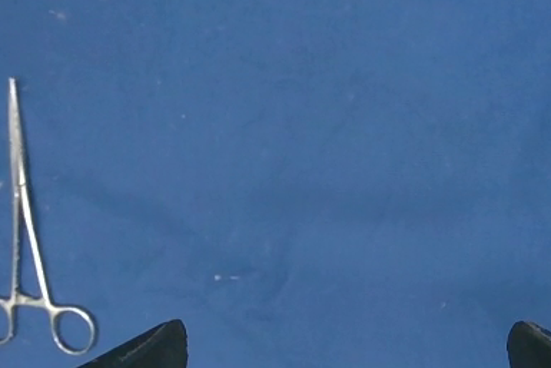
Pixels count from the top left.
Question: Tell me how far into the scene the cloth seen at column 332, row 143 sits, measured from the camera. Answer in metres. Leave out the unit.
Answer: 0.292

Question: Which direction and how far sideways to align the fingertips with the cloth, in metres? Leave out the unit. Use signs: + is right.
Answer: -0.009

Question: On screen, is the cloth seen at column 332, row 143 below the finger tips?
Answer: no

